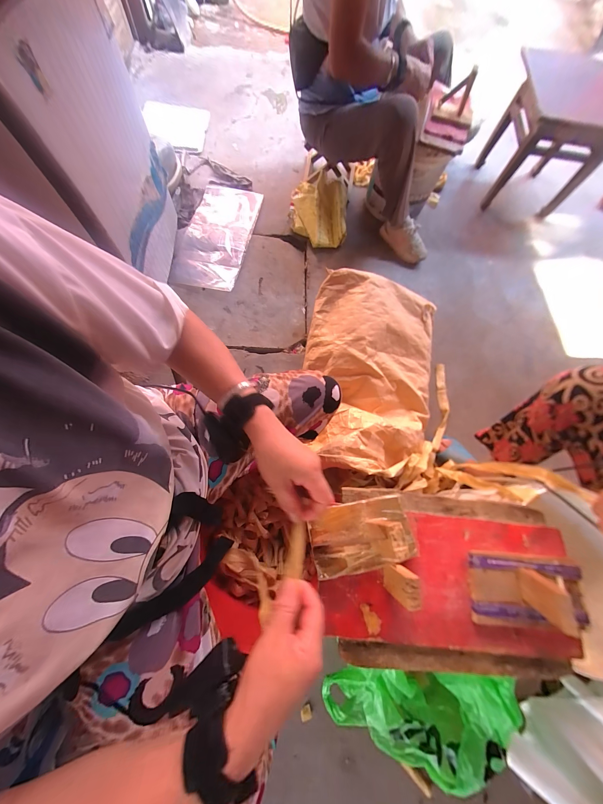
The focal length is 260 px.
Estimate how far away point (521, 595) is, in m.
0.295
